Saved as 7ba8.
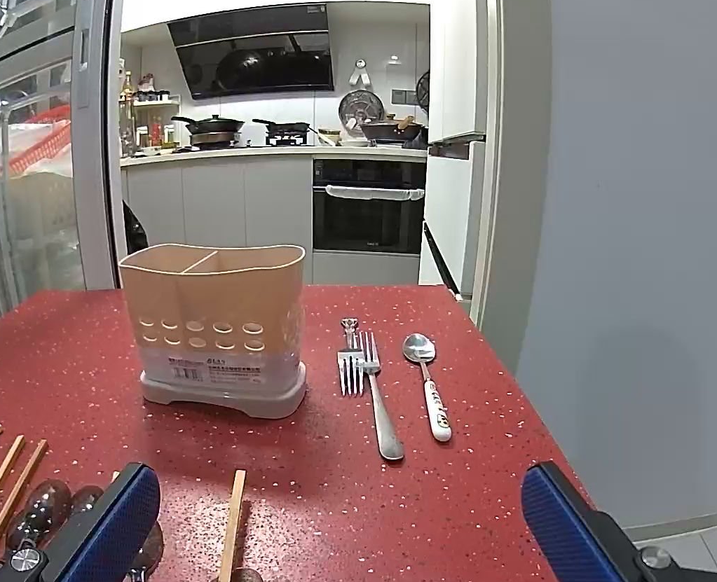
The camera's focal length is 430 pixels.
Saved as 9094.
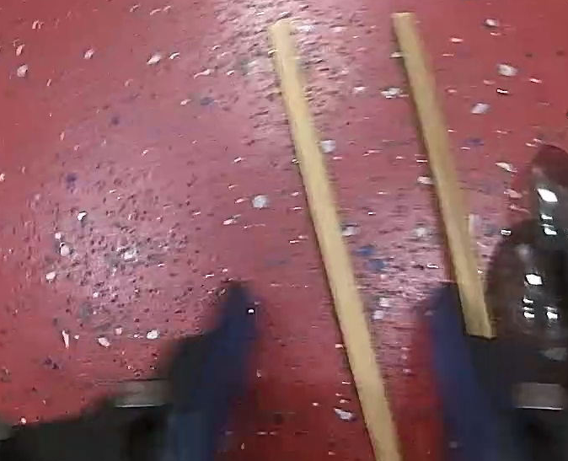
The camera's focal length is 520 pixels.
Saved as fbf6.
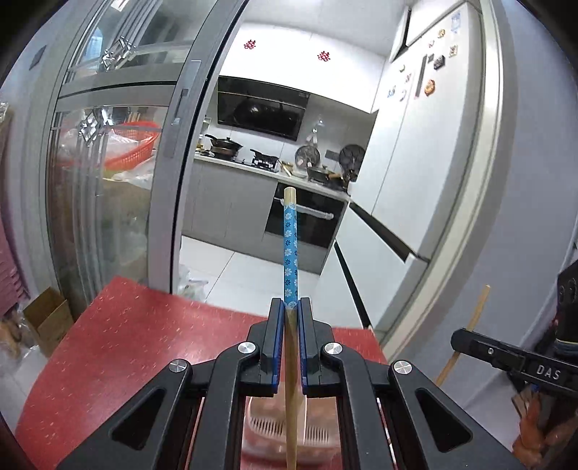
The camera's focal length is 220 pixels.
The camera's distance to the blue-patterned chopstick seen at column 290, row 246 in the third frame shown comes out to 14.2 cm.
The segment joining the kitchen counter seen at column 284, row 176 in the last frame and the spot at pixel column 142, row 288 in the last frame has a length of 148.9 cm.
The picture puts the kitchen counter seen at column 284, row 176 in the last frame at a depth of 176.1 cm.
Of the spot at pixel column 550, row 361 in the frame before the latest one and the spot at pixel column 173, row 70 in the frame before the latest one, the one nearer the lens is the spot at pixel column 550, row 361 in the frame before the latest one.
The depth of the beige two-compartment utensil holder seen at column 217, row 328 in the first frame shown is 32.4 cm.
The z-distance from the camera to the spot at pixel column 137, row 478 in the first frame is 8.8 cm.
